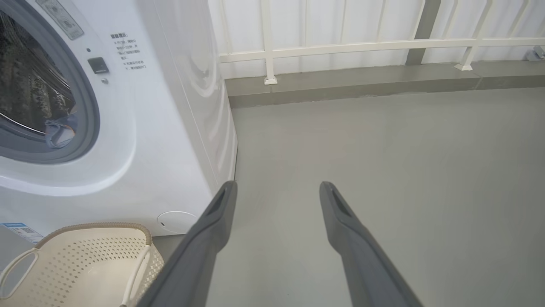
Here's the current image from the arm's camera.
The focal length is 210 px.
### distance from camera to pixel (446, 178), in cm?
The depth is 69.7 cm.

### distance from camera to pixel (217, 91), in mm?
Around 619 mm.

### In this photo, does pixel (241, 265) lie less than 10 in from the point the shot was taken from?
No

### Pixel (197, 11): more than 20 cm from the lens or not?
Yes

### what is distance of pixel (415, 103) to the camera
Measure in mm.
Roughly 1070 mm from the viewpoint.

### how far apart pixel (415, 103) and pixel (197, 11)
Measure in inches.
Somewhere around 43.2 in.

